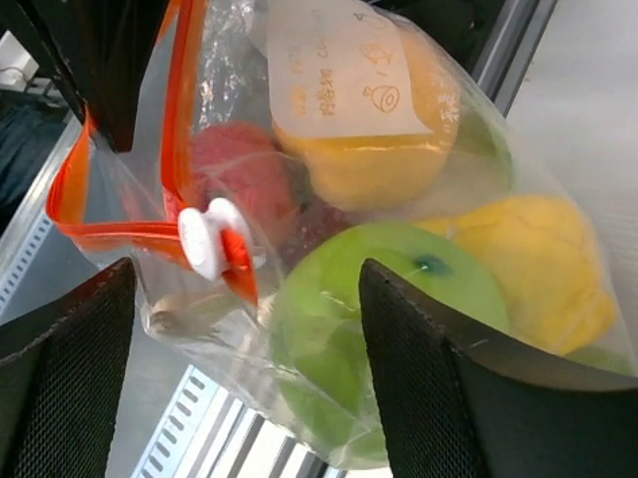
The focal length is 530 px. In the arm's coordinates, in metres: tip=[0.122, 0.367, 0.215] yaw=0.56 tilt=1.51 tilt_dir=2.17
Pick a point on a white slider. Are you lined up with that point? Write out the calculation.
White slider: pixel (213, 239)
Spot straight below the gripper: (456, 423)
Error right in the image ≈ -0.006 m
Error up in the image ≈ 0.011 m
Image right, in the arm's axes = (cos(yaw), sin(yaw)) = (cos(0.56), sin(0.56)) = (0.847, 0.531)
Image up, in the arm's axes = (-sin(yaw), cos(yaw)) = (-0.531, 0.847)
Move = error right × image right + error up × image up = -0.006 × (0.847, 0.531) + 0.011 × (-0.531, 0.847) = (-0.011, 0.006) m
Target = tip + move = (0.122, 0.367) + (-0.011, 0.006) = (0.111, 0.373) m
Length of the move = √((-0.011)² + 0.006²) = 0.013 m
Lined up (within 0.02 m)? 0.013 < 0.02, so yes
